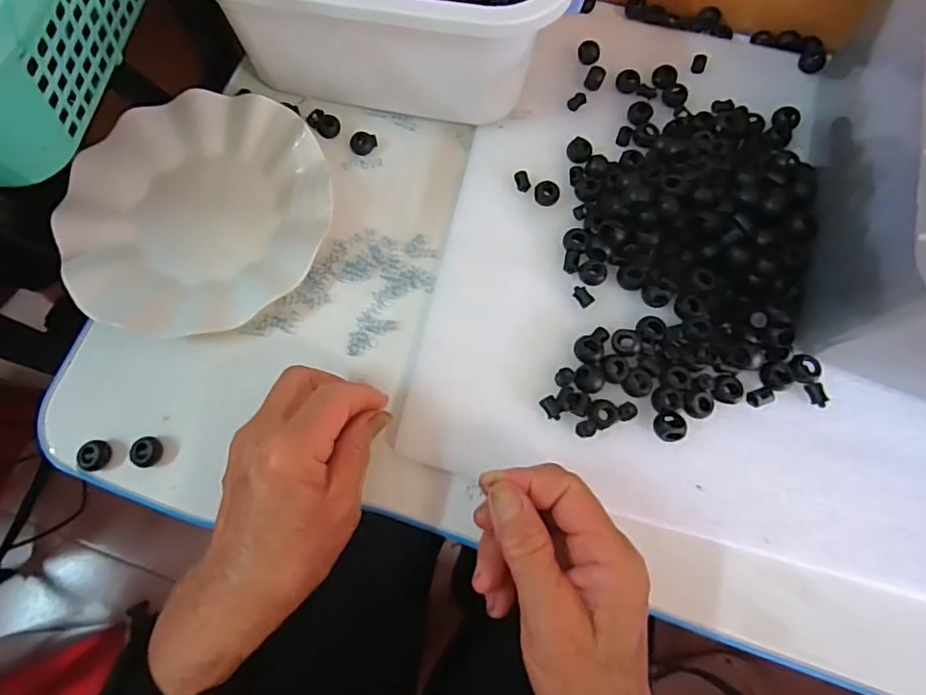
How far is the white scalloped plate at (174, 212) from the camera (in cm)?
37.4
